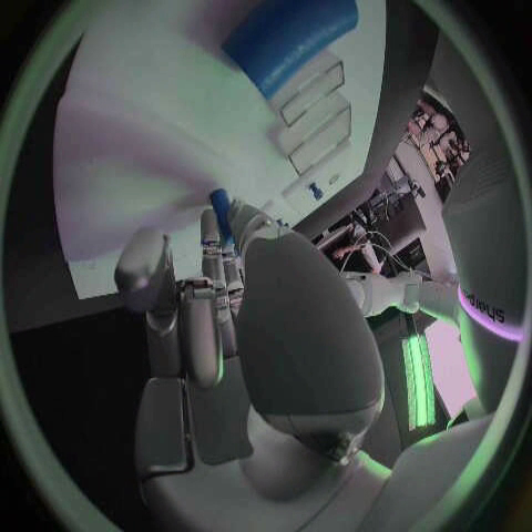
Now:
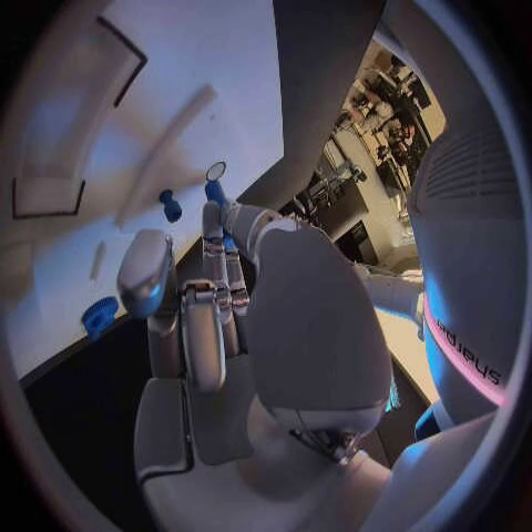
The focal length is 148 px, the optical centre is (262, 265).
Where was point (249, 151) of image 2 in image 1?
[349, 168]
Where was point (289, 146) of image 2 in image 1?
[367, 166]
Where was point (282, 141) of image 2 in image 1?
[364, 163]
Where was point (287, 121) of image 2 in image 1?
[369, 152]
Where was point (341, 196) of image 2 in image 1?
[400, 211]
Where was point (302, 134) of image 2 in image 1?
[375, 158]
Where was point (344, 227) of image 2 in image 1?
[402, 243]
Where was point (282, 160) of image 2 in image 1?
[360, 175]
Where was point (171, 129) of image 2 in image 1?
[330, 153]
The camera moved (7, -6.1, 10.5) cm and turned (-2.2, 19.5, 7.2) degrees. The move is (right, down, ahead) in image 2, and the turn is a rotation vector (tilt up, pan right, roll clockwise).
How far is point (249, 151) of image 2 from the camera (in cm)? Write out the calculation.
In image 1: (349, 168)
Lens distortion: too large to triangulate
Depth ≈ 14.4 cm
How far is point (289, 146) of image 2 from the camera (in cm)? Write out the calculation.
In image 1: (367, 166)
Lens distortion: too large to triangulate
Depth ≈ 20.0 cm
